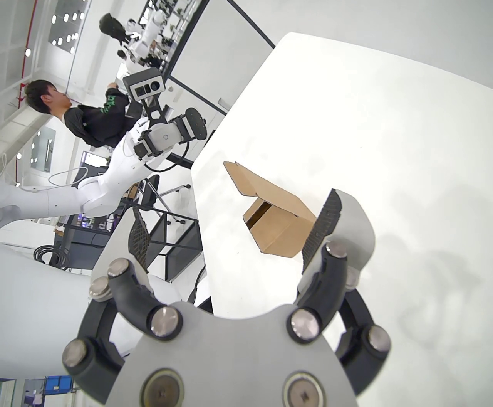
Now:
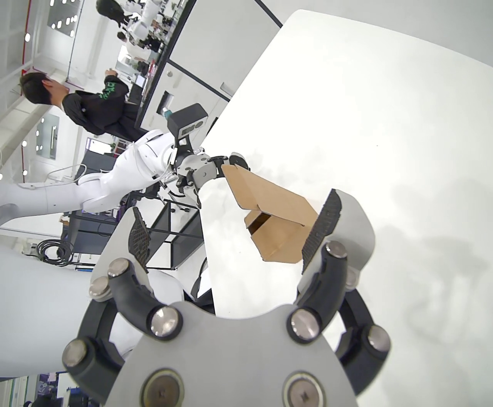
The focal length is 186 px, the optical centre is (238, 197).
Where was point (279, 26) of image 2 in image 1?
[272, 47]
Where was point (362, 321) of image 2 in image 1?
on the gripper
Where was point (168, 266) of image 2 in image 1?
[162, 278]
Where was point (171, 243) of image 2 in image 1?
[166, 255]
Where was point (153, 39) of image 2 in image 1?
[153, 58]
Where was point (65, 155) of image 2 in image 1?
[60, 168]
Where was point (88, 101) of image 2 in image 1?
[89, 115]
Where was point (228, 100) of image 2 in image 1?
[225, 114]
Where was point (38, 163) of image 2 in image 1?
[32, 175]
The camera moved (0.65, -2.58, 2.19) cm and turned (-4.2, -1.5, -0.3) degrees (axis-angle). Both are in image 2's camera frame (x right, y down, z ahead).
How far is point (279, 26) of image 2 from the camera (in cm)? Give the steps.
Match in image 1: (272, 47)
Lens distortion: too large to triangulate
Depth ≈ 65.6 cm
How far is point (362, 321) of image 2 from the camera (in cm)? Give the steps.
Match in image 1: it moves with the camera, so can't triangulate
Depth ≈ 7.1 cm
